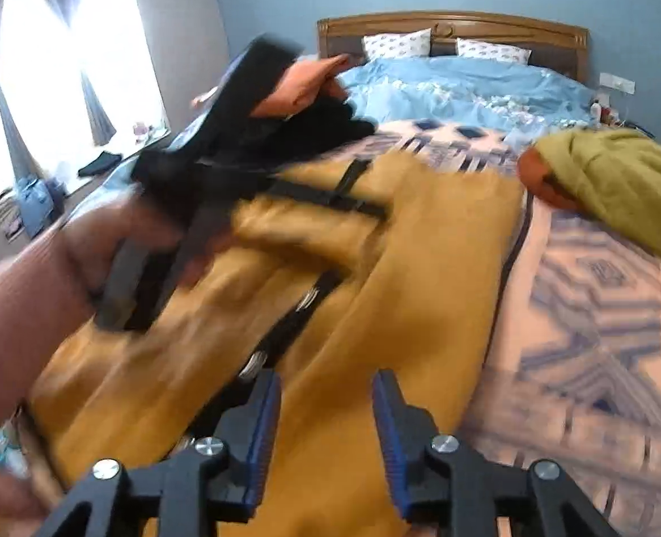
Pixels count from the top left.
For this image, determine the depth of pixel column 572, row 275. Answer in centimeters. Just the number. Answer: 26.5
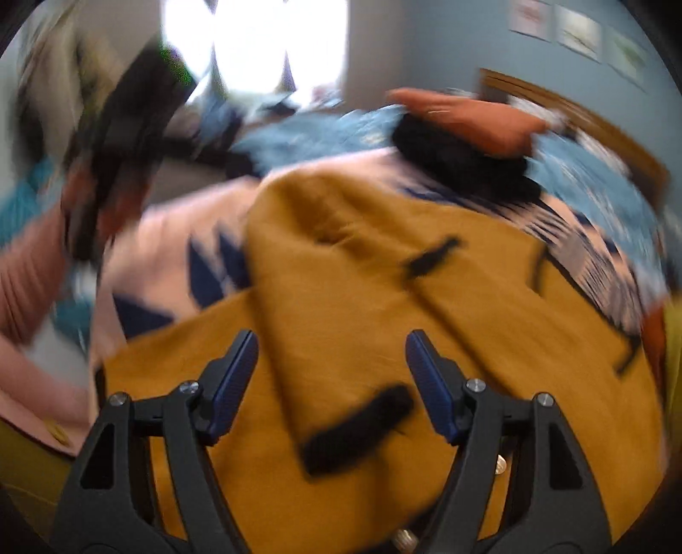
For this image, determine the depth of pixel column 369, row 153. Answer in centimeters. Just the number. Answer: 50.8
